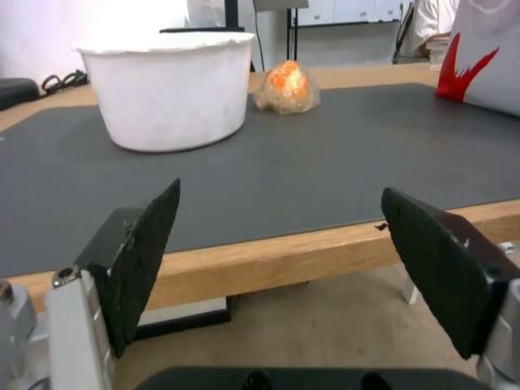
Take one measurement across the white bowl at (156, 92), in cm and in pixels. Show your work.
True size ≈ 18.3 cm
Edges: (97, 98), (247, 85)
Size in pixels = sqrt((247 - 97)^2 + (98 - 85)^2) = 151 px
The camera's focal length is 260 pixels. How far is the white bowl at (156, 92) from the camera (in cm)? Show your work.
Depth = focal length * true size / size in pixels = 260 * 18.3 / 151 = 31.5 cm
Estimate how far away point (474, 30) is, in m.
0.41
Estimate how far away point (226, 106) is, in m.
0.34
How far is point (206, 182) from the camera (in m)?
0.27
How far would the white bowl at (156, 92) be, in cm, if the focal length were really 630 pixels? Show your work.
Depth = focal length * true size / size in pixels = 630 * 18.3 / 151 = 76.4 cm
